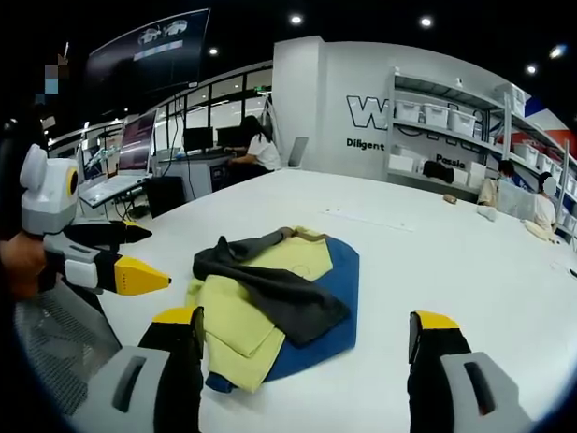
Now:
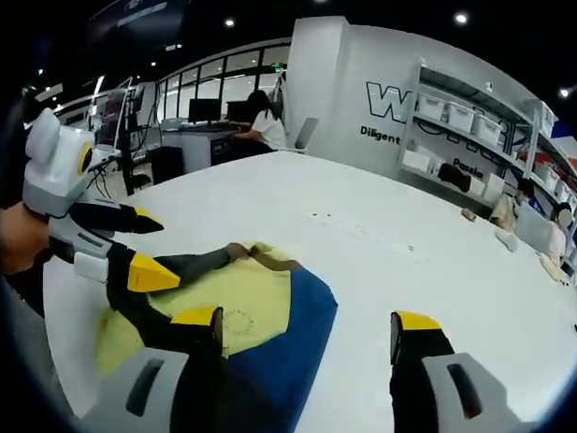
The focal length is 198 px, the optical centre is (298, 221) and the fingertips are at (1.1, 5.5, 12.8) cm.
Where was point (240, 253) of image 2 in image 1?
[288, 233]
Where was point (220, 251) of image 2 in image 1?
[274, 232]
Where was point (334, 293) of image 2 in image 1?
[355, 250]
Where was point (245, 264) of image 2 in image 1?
[292, 240]
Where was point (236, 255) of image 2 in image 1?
[286, 234]
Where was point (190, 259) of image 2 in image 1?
[252, 241]
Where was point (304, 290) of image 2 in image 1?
[336, 249]
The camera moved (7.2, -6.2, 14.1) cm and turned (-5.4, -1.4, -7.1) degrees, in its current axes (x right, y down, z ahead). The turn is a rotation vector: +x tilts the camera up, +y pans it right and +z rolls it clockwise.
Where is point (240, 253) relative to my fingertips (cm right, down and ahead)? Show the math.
In image 1: (288, 233)
Lens distortion: small
With the camera's turn undone = (288, 233) rotated by (5.4, 1.4, 7.1) degrees = (293, 213)
Parallax in x = 293 - 240 = 53 px
Pixels from centre = 293 - 298 = -5 px
Depth = (focal length × move right - pixels from centre × move ahead) / parallax = (198 × 7.2 - (-5) × 14.1) / 53 = (1425.6 - (-70.5)) / 53 = 1496.1 / 53 = 28.2 cm
Right of the camera ≈ -8.5 cm
Down from the camera ≈ 4.8 cm
Offset = (right, down, depth) - fingertips = (-8.5, 4.8, 28.2) - (1.1, 5.5, 12.8) = (-9.6, -0.7, 15.4) cm
Between the fingers? no
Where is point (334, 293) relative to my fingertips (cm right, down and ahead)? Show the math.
In image 1: (355, 250)
Lens distortion: small
With the camera's turn undone = (355, 250) rotated by (5.4, 1.4, 7.1) degrees = (357, 238)
Parallax in y = 238 - 293 = -55 px
Pixels from centre = 238 - 221 = 17 px
Depth = (focal length × move down - pixels from centre × move ahead) / parallax = (198 × (-6.2) - 17 × 14.1) / (-55) = (-1227.6 - 239.7) / (-55) = -1467.3 / (-55) = 26.7 cm
Right of the camera ≈ 5.1 cm
Down from the camera ≈ 10.3 cm
Offset = (right, down, depth) - fingertips = (5.1, 10.3, 26.7) - (1.1, 5.5, 12.8) = (4.0, 4.8, 13.9) cm
Between the fingers? no
